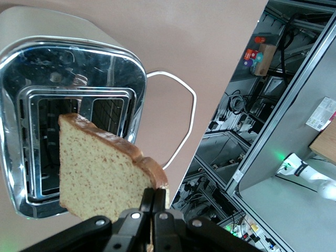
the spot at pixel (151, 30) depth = 40.2cm.
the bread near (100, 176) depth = 19.3cm.
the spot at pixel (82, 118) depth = 21.4cm.
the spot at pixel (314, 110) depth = 131.6cm.
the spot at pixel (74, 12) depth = 31.6cm.
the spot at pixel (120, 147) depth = 17.3cm.
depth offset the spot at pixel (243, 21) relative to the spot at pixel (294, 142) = -96.7cm.
